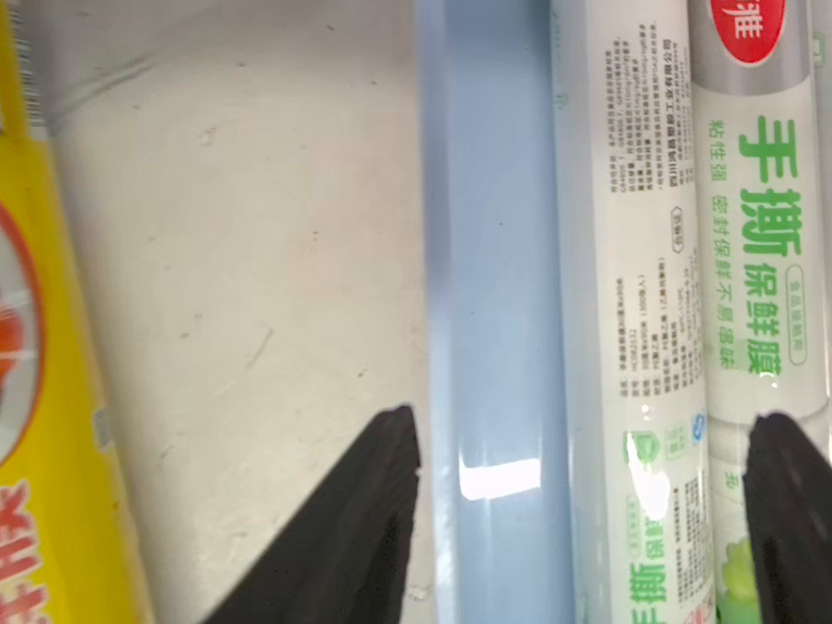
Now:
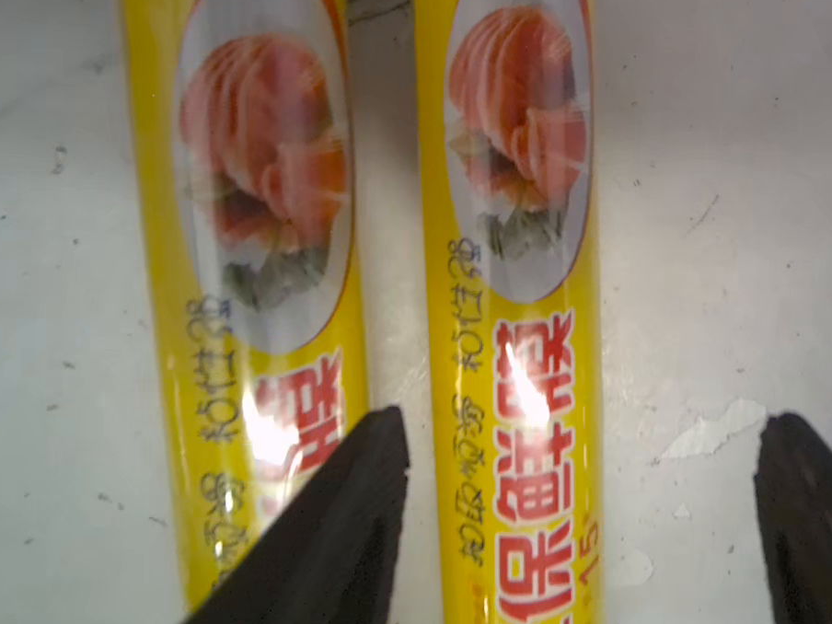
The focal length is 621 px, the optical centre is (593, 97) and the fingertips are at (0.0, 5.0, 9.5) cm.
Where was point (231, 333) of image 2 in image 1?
out of view
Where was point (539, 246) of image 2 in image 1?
out of view
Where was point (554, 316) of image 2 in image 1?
[0, 490]
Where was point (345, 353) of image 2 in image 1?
out of view
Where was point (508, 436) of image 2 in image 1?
out of view
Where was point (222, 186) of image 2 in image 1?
out of view
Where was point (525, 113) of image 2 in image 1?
out of view
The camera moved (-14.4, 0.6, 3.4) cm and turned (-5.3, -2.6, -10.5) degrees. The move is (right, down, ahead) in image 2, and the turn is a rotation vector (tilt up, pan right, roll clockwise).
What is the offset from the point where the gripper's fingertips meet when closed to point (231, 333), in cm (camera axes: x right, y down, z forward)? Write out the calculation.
Same point in image 1: out of view, so can't triangulate
Depth ≈ 11.5 cm
Right of the camera ≈ -6.7 cm
Down from the camera ≈ 4.1 cm
Offset = (right, down, depth) − fingertips = (-6.7, 4.1, 11.5) − (0.0, 5.0, 9.5) = (-6.7, -0.9, 2.0) cm
Is that point where the fingertips would close? no
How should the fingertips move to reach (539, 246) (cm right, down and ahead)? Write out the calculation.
Same point in image 1: out of view, so can't triangulate
Depth ≈ 13.0 cm
Right of the camera ≈ -1.1 cm
Down from the camera ≈ 2.9 cm
Offset = (right, down, depth) − fingertips = (-1.1, 2.9, 13.0) − (0.0, 5.0, 9.5) = (-1.1, -2.1, 3.5) cm
Is that point where the fingertips would close? no
